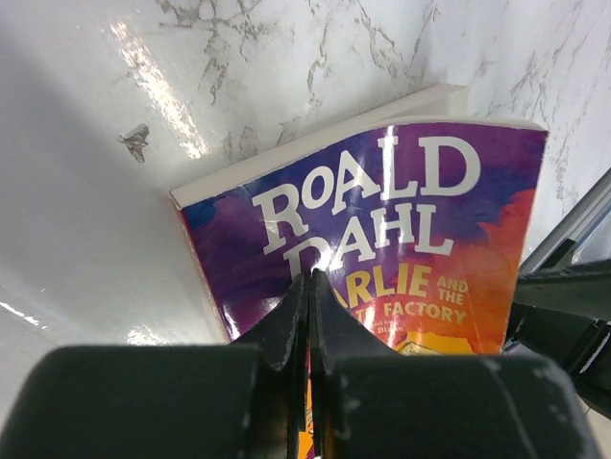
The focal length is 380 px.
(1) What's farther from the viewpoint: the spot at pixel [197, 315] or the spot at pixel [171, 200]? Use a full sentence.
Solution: Between the spot at pixel [197, 315] and the spot at pixel [171, 200], the more distant from the lens is the spot at pixel [197, 315].
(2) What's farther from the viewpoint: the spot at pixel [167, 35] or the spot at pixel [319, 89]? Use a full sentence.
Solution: Between the spot at pixel [167, 35] and the spot at pixel [319, 89], the more distant from the lens is the spot at pixel [319, 89].
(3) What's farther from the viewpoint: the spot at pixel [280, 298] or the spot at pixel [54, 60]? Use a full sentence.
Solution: Between the spot at pixel [280, 298] and the spot at pixel [54, 60], the more distant from the lens is the spot at pixel [280, 298].
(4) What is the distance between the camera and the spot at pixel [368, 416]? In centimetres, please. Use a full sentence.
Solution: The z-distance from the camera to the spot at pixel [368, 416] is 3.0cm.
